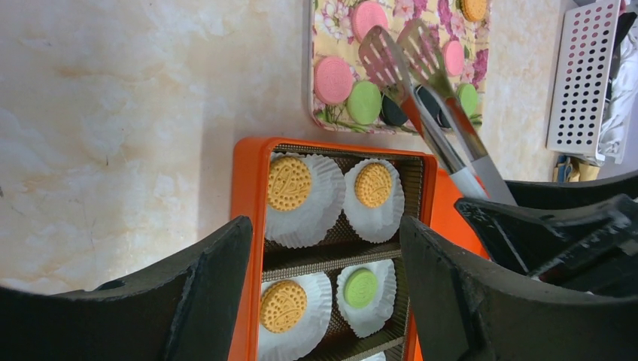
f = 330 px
Measured at the fingertips, my distance to the floral tray at x=335, y=41 is 9 in.
Horizontally, the paper cup at x=289, y=345 is offset from the gripper to the left.
